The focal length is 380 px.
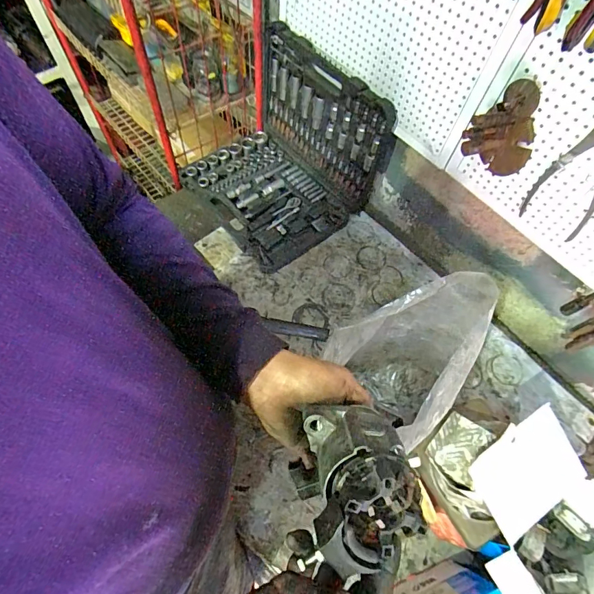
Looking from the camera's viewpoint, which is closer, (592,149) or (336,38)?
(592,149)

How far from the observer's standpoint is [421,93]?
2.252 ft

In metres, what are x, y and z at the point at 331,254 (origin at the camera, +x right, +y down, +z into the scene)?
(0.085, -0.105, 0.942)

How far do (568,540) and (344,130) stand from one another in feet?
2.895

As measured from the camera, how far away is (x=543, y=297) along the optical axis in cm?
77.7

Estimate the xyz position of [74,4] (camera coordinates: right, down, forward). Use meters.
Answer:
(-0.640, -0.842, 1.106)

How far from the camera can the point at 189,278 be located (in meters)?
0.364

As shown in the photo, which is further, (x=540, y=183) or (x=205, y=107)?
(x=205, y=107)

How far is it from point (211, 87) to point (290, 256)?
1.582ft

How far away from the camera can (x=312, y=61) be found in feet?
2.698

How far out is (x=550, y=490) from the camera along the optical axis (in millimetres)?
599

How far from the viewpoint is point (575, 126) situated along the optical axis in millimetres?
531

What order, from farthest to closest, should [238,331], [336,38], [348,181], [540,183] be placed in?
1. [348,181]
2. [336,38]
3. [540,183]
4. [238,331]

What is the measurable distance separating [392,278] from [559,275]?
332 mm

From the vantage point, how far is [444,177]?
2.554 feet

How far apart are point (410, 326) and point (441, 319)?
0.168 feet

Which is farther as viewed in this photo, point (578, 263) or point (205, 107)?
point (205, 107)

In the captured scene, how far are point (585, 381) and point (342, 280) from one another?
564mm

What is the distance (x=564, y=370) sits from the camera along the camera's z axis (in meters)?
0.849

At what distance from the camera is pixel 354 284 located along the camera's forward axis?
908 mm

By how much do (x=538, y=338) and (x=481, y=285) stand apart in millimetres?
501

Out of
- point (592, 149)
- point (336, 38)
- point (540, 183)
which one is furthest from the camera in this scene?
point (336, 38)

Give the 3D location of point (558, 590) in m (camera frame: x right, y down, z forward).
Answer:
(0.406, 0.456, 0.596)
